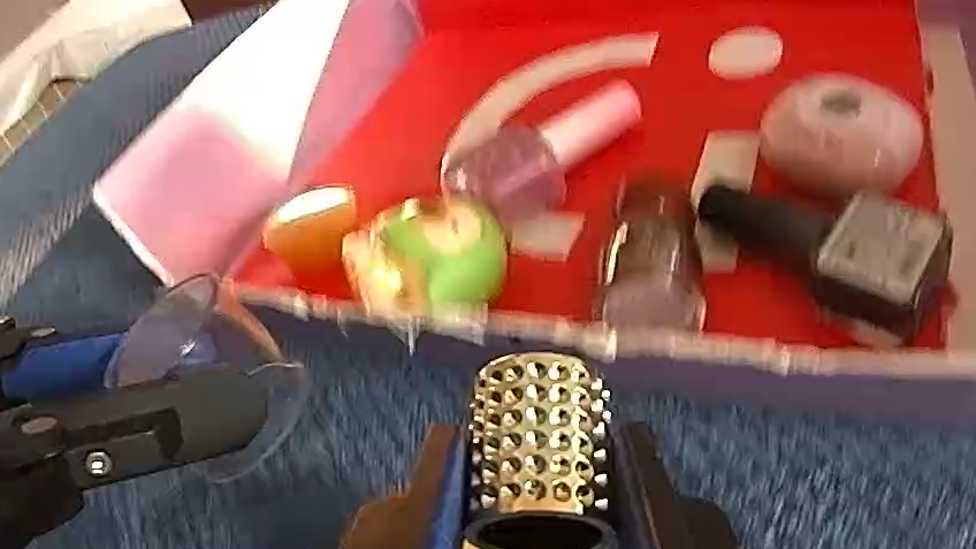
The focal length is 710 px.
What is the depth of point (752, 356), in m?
0.14
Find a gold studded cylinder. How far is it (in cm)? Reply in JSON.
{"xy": [536, 409], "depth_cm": 10.6}
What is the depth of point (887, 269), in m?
0.17
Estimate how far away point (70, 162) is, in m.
0.45
